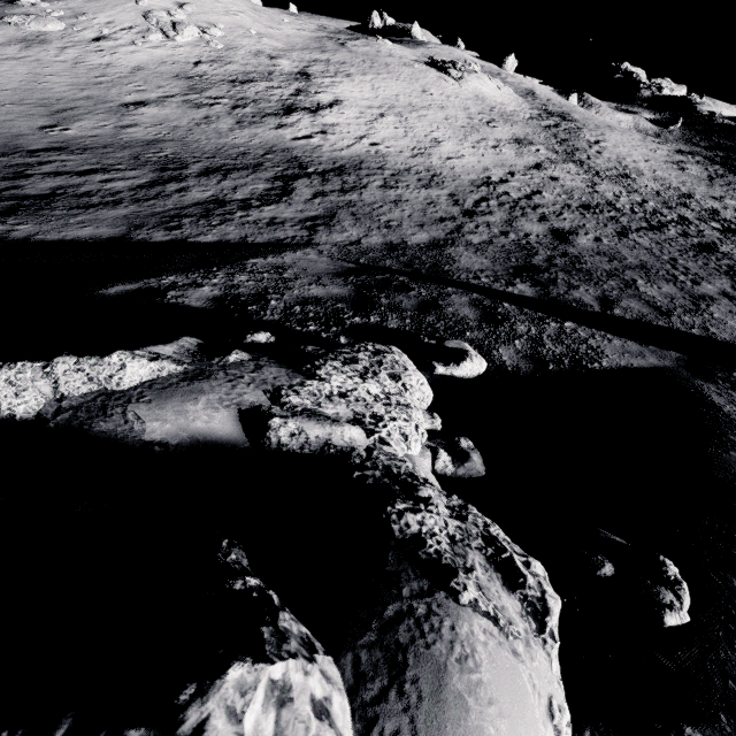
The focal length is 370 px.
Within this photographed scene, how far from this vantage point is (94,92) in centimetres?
1709

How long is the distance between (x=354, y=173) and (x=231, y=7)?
88.0 feet

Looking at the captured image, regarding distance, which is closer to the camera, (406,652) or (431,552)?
(406,652)

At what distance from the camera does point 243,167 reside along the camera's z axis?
1337cm

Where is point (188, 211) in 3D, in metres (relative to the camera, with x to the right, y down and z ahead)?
(-4.79, -4.18, 9.79)

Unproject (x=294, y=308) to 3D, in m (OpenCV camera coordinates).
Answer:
(-1.02, -0.83, 5.13)

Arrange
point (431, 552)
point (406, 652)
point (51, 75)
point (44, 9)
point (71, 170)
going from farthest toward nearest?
point (44, 9) → point (51, 75) → point (71, 170) → point (431, 552) → point (406, 652)

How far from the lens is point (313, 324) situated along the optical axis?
15.7ft

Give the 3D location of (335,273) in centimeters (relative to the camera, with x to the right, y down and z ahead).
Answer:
(-63, -181, 703)

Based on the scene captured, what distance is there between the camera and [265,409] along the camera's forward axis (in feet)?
7.11

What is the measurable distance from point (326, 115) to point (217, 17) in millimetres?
15932

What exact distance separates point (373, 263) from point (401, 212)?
4.93 meters

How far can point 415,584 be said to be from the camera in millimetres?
1224

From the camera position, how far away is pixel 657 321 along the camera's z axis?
22.7 ft

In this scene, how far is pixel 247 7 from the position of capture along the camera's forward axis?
3091 centimetres

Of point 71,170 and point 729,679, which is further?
point 71,170

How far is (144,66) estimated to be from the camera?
20578mm

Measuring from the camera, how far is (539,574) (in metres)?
1.54

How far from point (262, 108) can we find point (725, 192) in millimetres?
29472

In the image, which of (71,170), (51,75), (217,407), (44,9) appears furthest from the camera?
(44,9)

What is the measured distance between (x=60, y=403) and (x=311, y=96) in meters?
25.9

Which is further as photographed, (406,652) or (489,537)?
(489,537)

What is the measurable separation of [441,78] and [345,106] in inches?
608
